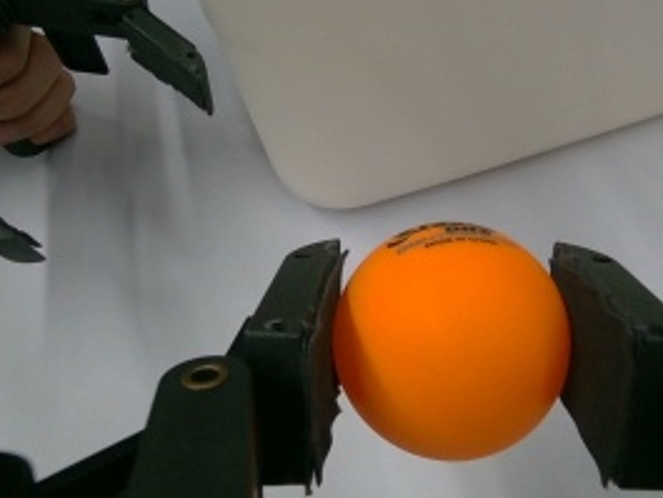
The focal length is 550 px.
how far away is the orange ball @ x=451, y=341 from the camera in this shot
Report lengths in cm. Answer in JSON. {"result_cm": 6.3}
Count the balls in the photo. There is one ball.
Determine the distance from the point @ x=489, y=56 to the point at x=188, y=256. Report lengths in cm. Answer in JSON. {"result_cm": 15.5}
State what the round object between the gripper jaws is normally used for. Playing table tennis
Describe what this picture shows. A dark gripper holds an orange ball above a white surface, with a pale flat-looking object with a rounded corner behind it and part of a hand with another dark tool at the upper left.
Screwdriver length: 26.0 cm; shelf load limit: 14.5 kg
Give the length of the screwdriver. 26.0 cm
What's the distance from my viewpoint to the point @ x=489, y=56? Report lengths in cm. Answer in JSON. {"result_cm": 18.3}
need distance the orange ball @ x=451, y=341 to the point at x=303, y=63
Report lengths in cm. Answer in JSON. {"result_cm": 13.2}
